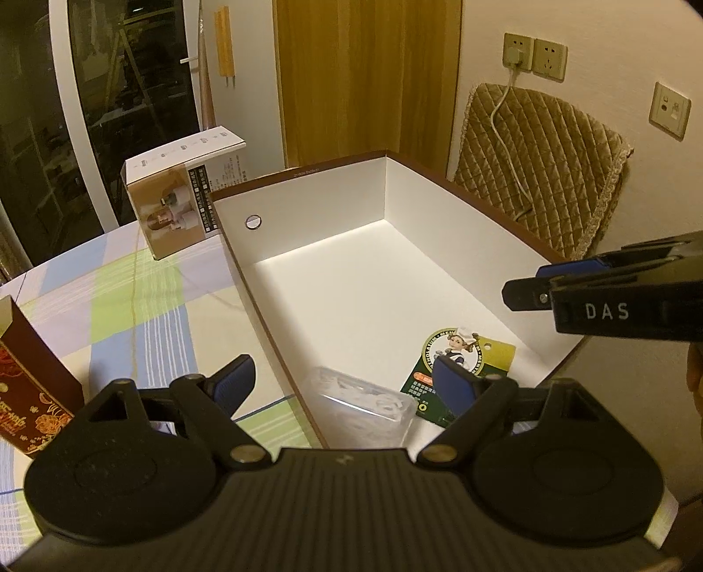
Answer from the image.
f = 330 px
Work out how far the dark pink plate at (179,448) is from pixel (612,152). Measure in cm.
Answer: There isn't a dark pink plate in this view.
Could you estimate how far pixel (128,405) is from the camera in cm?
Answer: 7.0 centimeters.
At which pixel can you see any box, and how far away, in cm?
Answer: (307,193), 40.4 centimeters
